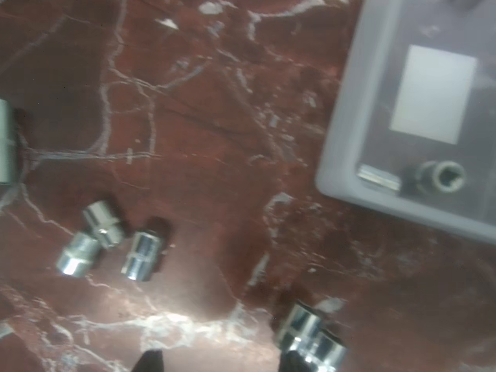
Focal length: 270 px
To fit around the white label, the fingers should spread 1.4 inches.
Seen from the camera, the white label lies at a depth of 5.8 inches.
